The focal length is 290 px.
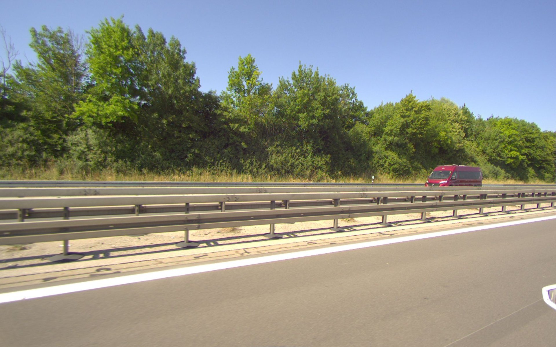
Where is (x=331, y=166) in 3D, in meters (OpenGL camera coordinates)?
(5.64, 0.94, -31.44)

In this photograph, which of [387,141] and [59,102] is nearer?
[59,102]

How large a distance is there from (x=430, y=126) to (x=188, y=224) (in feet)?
143

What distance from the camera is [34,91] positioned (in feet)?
68.8

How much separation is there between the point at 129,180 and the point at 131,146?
6.59m

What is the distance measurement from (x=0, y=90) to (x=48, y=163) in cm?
598

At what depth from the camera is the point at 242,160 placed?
26311 millimetres

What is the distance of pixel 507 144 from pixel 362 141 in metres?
38.4

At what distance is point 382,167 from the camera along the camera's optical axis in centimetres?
3573

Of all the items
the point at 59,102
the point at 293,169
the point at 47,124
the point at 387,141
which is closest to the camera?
the point at 47,124

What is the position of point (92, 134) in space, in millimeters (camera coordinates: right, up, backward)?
(-13855, 2953, -21007)

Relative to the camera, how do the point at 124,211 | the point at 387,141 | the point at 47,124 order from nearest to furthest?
1. the point at 124,211
2. the point at 47,124
3. the point at 387,141

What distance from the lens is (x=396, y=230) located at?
26.1 feet

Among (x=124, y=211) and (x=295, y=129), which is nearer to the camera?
(x=124, y=211)

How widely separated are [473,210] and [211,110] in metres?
21.5

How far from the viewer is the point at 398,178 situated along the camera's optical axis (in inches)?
1402

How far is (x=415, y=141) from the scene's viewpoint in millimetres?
40781

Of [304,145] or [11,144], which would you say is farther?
[304,145]

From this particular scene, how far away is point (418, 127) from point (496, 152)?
89.9 feet

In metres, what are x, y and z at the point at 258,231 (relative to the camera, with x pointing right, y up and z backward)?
(-0.54, -1.31, -7.01)

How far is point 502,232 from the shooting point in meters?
7.82

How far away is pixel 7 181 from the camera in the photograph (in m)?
14.2

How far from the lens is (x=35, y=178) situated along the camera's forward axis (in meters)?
17.4
